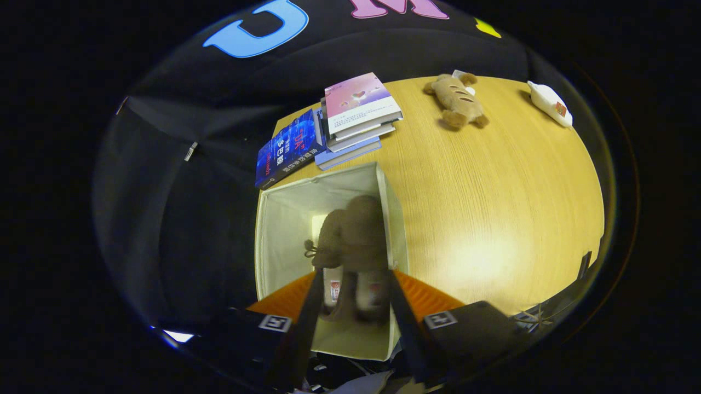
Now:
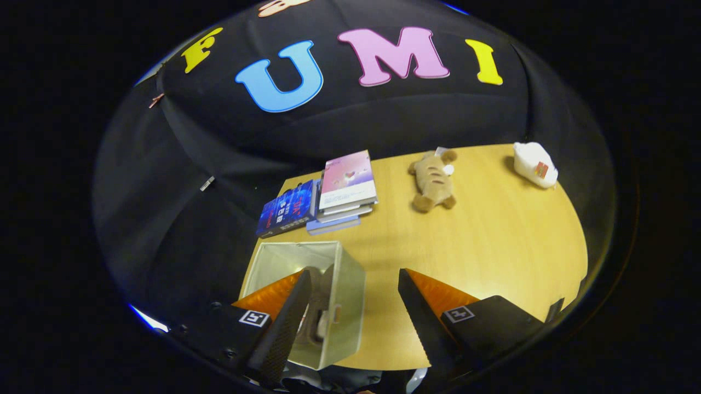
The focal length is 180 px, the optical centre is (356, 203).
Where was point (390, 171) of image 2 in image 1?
[402, 92]
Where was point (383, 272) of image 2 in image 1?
[423, 198]
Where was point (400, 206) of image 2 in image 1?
[425, 125]
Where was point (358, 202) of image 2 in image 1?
[378, 119]
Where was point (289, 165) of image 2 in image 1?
[279, 106]
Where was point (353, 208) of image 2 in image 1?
[372, 128]
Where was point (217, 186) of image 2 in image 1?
[202, 151]
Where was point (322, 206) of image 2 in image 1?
[332, 130]
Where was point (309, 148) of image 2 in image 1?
[301, 82]
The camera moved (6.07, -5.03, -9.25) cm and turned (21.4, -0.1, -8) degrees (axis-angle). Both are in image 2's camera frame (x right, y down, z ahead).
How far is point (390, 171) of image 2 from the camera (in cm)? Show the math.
Match in image 1: (402, 92)
Lens distortion: too large to triangulate
Depth by eye: about 66.2 cm
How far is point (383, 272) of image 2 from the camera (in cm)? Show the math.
Match in image 1: (423, 198)
Lens distortion: too large to triangulate
Depth by eye: about 40.5 cm
